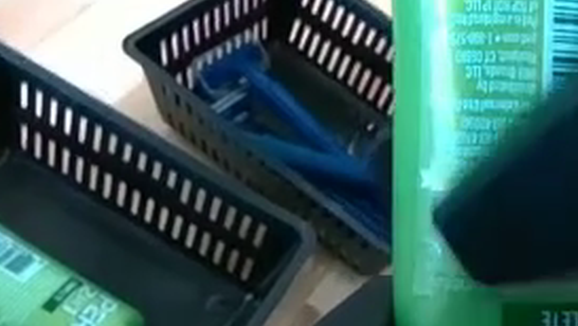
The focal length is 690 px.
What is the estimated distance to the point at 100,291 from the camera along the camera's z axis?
0.277 metres

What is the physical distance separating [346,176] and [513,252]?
255 mm

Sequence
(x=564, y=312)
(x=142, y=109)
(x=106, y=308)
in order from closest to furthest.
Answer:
(x=564, y=312), (x=106, y=308), (x=142, y=109)

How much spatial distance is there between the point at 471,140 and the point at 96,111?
0.744 ft

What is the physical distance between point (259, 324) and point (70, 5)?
222 millimetres

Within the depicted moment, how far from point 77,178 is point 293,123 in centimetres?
9.8

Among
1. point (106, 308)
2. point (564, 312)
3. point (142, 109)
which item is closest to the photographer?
point (564, 312)

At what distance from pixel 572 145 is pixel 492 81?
0.059ft

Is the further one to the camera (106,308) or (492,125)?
(106,308)

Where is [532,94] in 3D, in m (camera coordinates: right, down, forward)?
(0.029, -0.008, 0.080)

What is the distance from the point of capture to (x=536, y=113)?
0.073 m

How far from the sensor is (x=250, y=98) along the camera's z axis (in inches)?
13.86

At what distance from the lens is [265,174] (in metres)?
0.306

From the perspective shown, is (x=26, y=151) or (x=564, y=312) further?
(x=26, y=151)

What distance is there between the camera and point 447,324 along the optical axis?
0.083 metres

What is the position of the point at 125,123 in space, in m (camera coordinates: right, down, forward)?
(-0.061, -0.015, 0.287)

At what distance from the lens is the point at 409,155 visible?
89 mm

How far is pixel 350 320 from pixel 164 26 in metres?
0.253

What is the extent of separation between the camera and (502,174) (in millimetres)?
71

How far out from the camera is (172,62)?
1.104ft

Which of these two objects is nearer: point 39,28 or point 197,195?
point 197,195

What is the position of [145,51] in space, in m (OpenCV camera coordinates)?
(-0.060, -0.048, 0.319)

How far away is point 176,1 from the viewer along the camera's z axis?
40.6cm
